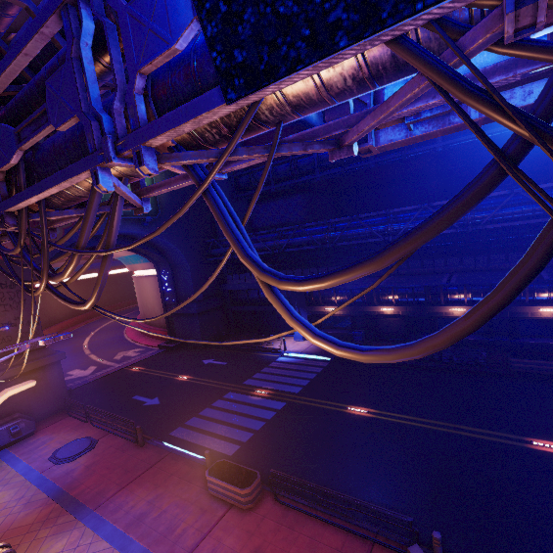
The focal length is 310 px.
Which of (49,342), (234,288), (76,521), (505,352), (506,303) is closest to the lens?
(506,303)

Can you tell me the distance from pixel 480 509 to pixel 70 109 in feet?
49.4

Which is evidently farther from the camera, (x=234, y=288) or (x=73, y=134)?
(x=234, y=288)

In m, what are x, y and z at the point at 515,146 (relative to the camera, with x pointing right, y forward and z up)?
(1.97, 2.57, 1.07)

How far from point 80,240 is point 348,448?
43.8ft

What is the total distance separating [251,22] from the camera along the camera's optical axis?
2681 mm

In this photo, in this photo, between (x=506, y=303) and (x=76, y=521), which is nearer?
(x=506, y=303)

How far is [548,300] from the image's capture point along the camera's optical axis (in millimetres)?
20076

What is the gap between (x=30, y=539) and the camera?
1120 cm

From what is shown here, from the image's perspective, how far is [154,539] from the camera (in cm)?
1046

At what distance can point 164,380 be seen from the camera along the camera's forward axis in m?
24.9

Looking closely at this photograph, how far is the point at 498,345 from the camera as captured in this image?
69.8ft

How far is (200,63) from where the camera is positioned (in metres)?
3.89

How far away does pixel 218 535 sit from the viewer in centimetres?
1025

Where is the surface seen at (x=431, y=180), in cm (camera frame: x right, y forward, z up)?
(1580, 3187, 972)

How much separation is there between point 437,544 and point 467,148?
42253 mm

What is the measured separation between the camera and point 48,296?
50.5 m

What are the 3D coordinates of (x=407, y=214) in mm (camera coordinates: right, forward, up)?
(9682, 22991, 4501)

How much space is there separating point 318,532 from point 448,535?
3970 mm

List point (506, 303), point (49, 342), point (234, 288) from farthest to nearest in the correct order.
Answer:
1. point (234, 288)
2. point (49, 342)
3. point (506, 303)

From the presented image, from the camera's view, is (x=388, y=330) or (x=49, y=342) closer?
(x=49, y=342)

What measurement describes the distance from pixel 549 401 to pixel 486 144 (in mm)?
18943

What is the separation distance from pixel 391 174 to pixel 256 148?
34.2 metres
